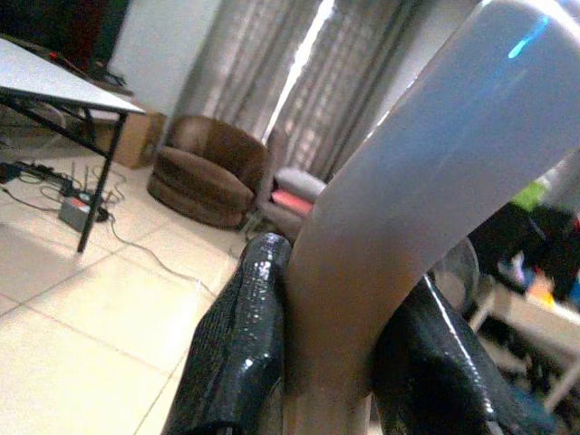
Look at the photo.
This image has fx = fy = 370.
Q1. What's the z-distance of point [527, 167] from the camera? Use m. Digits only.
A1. 0.060

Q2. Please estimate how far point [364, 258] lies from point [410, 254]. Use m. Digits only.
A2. 0.008

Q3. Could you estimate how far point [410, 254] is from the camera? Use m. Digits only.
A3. 0.060

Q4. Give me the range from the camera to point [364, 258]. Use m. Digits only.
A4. 0.060

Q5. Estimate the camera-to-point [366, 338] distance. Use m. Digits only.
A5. 0.066

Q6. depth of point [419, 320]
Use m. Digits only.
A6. 0.063

